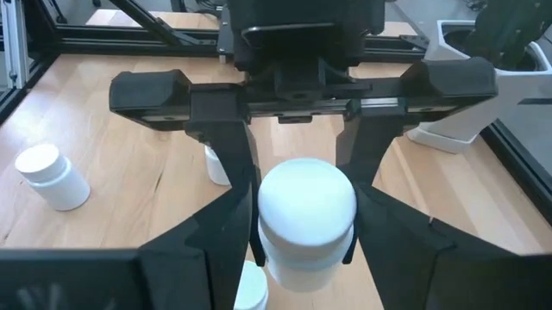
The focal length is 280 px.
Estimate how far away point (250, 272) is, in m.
0.215
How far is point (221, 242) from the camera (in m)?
0.071
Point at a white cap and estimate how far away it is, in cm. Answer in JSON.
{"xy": [252, 296], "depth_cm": 20.3}
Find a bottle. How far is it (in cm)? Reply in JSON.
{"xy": [45, 167], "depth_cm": 26.2}
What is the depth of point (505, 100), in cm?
33.8
